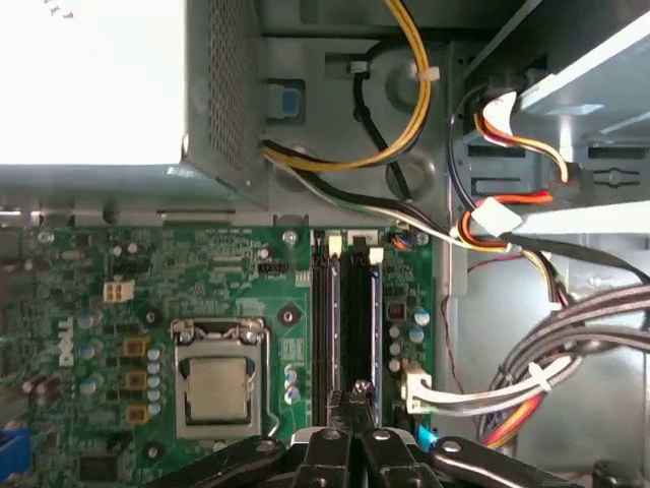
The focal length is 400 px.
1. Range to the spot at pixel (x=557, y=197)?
Roughly 15.1 centimeters.
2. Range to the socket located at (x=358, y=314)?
Roughly 21.1 centimeters.
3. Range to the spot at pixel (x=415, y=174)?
Roughly 23.6 centimeters.
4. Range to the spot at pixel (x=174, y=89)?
Roughly 7.8 centimeters.
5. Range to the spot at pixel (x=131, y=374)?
Roughly 21.3 centimeters.
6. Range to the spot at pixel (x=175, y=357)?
Roughly 21.7 centimeters.
